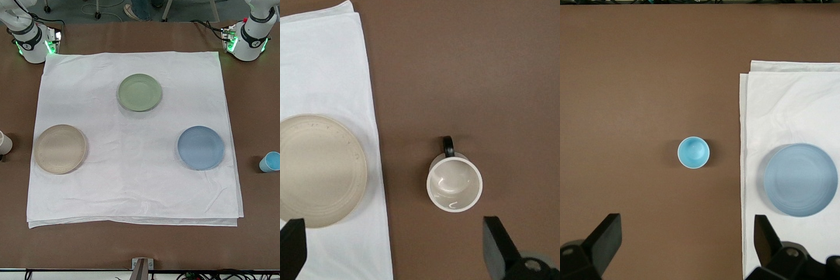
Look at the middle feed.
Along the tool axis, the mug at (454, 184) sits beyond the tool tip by 0.416 m.
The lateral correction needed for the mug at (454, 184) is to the right.
